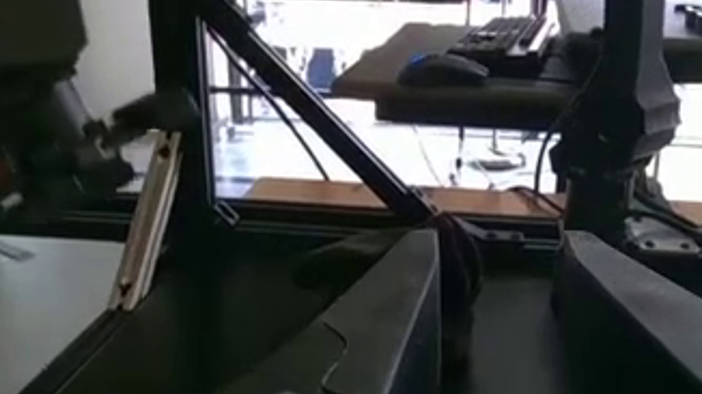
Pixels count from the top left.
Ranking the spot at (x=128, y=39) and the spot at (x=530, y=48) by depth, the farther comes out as the spot at (x=128, y=39).
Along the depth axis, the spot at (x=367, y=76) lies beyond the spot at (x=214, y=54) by 39.8 centimeters.
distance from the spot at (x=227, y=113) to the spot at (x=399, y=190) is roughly 17.0 centimeters
